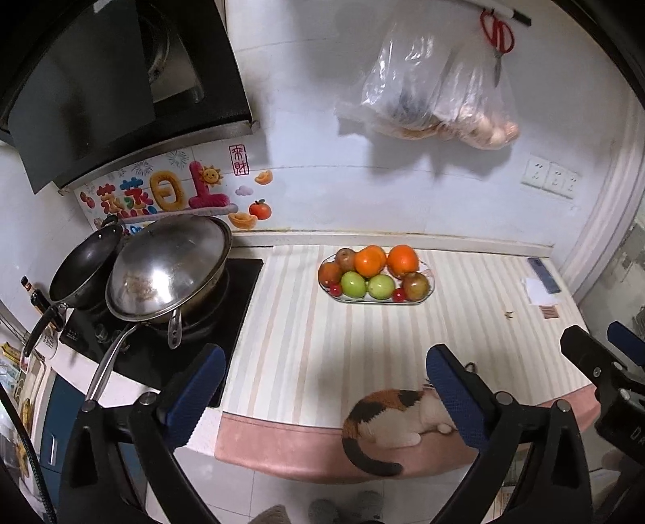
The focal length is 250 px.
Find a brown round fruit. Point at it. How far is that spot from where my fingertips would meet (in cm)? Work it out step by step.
Where the fingertips would meet: pixel (323, 337), depth ≈ 13.1 cm
Brown round fruit: pixel (330, 273), depth ≈ 53.3 cm
Ahead = object depth - fingertip depth = 53.3 - 13.1 = 40.2 cm
Right of the fingertips ≈ 1.3 cm
Down from the fingertips ≈ -3.4 cm
Distance = sqrt(ahead^2 + right^2 + down^2) = sqrt(40.2^2 + 1.3^2 + (-3.4)^2) = 40.4 cm
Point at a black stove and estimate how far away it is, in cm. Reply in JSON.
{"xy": [148, 362], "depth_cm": 43.4}
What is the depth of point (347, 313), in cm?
53.3
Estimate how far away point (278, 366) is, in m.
0.451
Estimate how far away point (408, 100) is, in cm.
30.7
